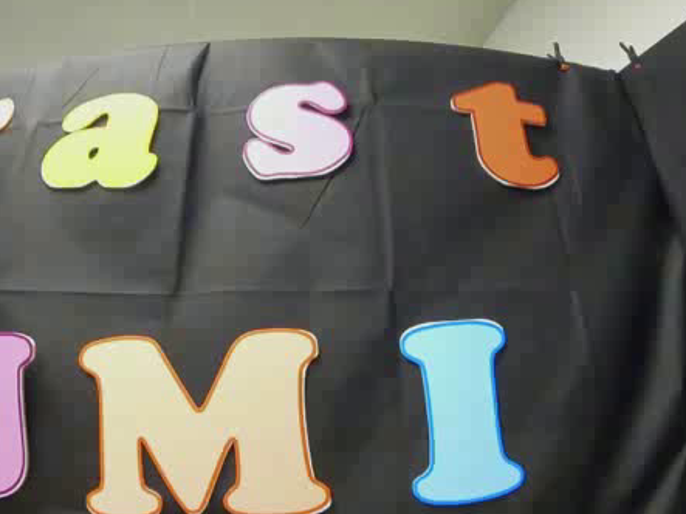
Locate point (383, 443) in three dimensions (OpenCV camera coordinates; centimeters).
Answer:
(5.8, 29.5, 64.5)

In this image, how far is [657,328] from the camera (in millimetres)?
760

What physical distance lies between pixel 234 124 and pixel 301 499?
72.4cm

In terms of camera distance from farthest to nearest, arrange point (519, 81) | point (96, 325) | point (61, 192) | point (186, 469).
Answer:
point (519, 81), point (61, 192), point (96, 325), point (186, 469)

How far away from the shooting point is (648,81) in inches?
39.20

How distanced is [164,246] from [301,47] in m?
0.586

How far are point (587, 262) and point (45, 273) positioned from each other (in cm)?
90.4

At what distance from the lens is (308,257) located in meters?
0.769

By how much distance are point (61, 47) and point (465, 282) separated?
2403 millimetres

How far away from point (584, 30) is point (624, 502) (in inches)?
62.69

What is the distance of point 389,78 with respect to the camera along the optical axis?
965 mm

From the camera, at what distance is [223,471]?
611 millimetres

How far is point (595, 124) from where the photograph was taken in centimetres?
95.7

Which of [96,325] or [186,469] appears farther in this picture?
[96,325]

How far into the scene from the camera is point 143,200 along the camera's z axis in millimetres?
763

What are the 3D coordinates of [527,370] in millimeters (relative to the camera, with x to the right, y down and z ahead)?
(286, 191, 704)

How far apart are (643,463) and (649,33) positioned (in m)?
1.250

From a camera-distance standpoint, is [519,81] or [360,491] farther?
[519,81]

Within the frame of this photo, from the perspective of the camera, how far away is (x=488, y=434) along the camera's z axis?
0.654 meters

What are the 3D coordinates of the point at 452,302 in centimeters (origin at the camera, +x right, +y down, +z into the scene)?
(17.1, 7.8, 74.9)

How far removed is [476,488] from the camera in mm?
618

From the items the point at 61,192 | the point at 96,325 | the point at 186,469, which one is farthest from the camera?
the point at 61,192

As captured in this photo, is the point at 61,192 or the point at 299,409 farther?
the point at 61,192
